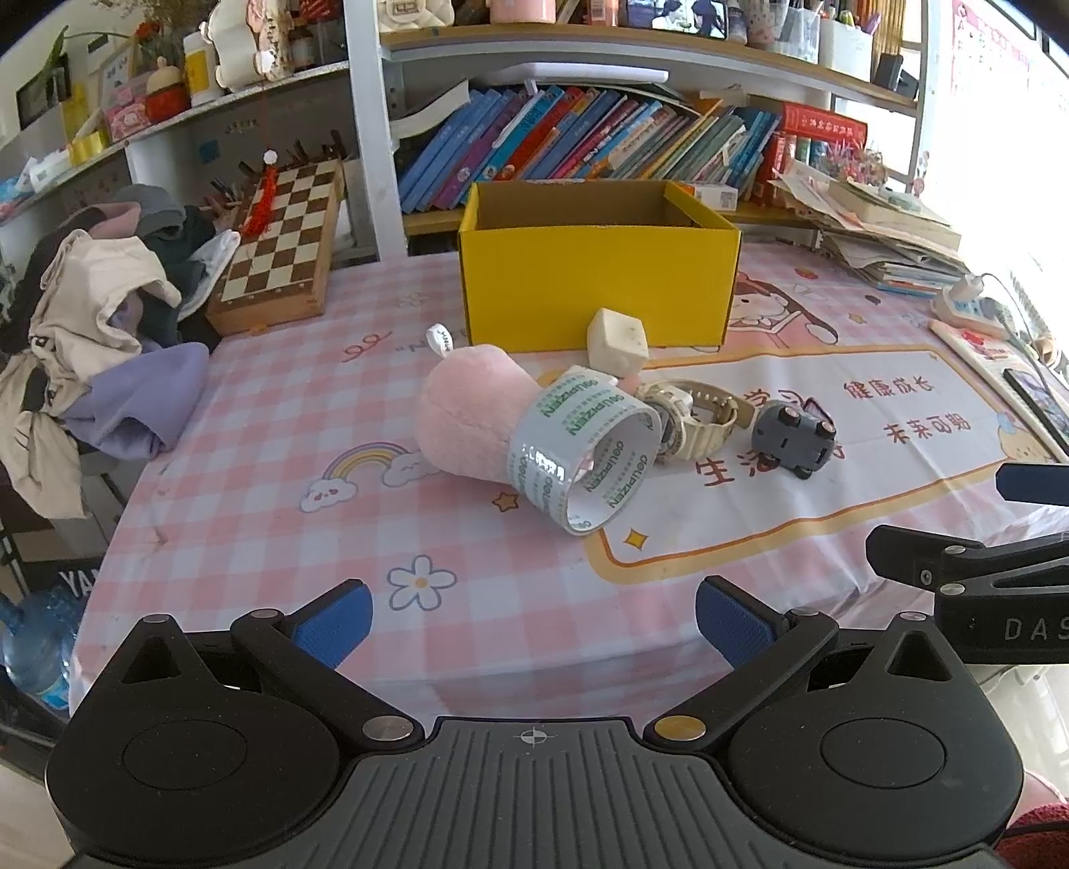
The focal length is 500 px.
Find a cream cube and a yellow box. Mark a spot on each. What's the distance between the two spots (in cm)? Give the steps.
Cream cube: at (618, 339), depth ≈ 38.7 cm
Yellow box: at (594, 281), depth ≈ 39.6 cm
Gap across the image ≈ 5.5 cm
Depth gap = 39.6 - 38.7 = 0.9 cm
Distance = sqrt(gap across the image^2 + depth gap^2) = sqrt(5.5^2 + 0.9^2) = 5.6 cm
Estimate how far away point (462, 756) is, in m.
0.054
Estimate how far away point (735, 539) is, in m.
0.284
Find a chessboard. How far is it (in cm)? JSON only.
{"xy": [280, 241], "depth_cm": 51.7}
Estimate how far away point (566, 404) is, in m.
0.253
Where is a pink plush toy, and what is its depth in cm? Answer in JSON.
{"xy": [461, 415], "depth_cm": 27.0}
